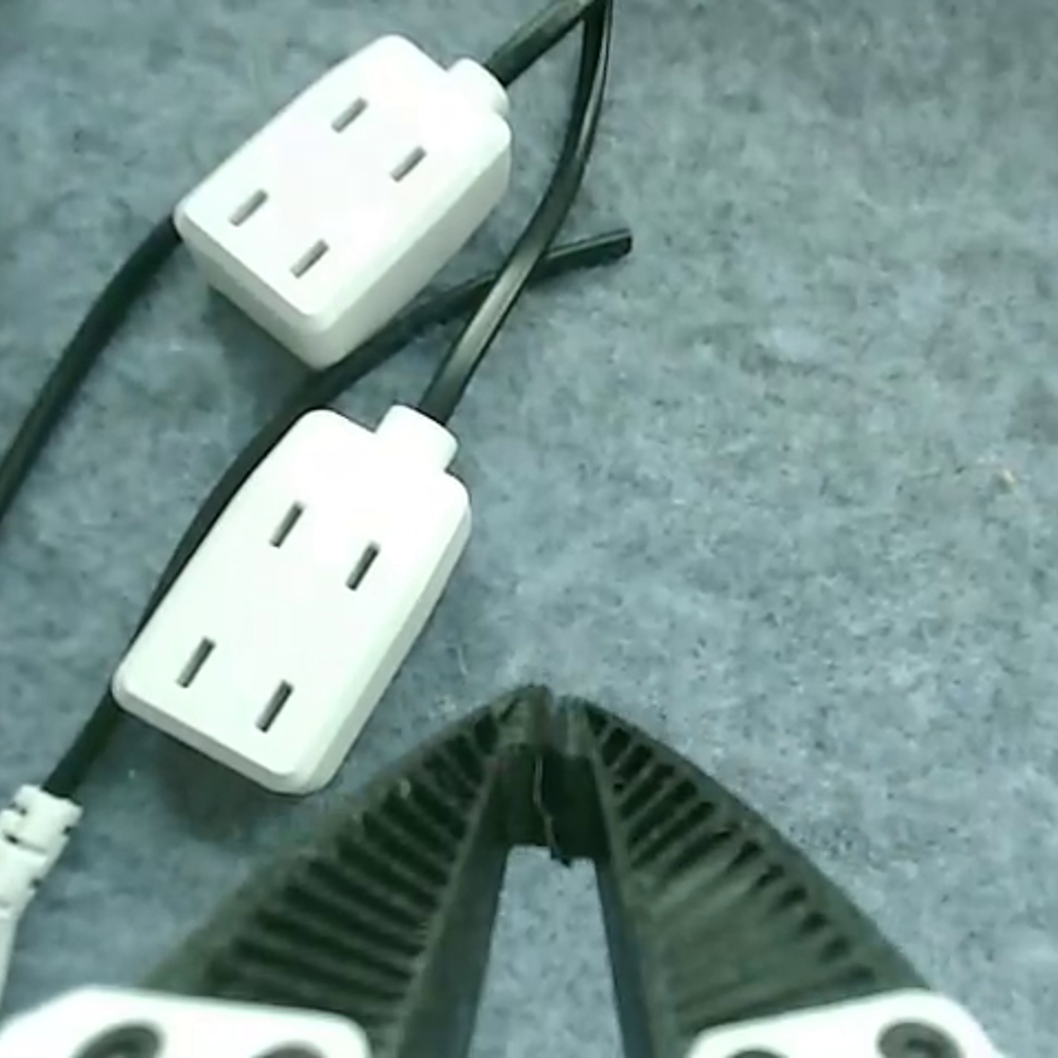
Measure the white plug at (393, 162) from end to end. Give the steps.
Actual size ~ 5.6 cm
Endpoints: (237, 303), (489, 76)
Size in pixels = sqrt((489 - 237)**2 + (303 - 76)**2) = 339 px
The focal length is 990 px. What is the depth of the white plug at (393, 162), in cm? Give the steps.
Depth = focal length * actual size / size in pixels = 990 * 5.6 / 339 = 16.4 cm
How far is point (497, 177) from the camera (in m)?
0.161
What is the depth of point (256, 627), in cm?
13.2
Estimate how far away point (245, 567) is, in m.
0.134
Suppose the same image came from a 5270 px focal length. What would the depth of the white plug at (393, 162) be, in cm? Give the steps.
Depth = focal length * actual size / size in pixels = 5270 * 5.6 / 339 = 87.1 cm
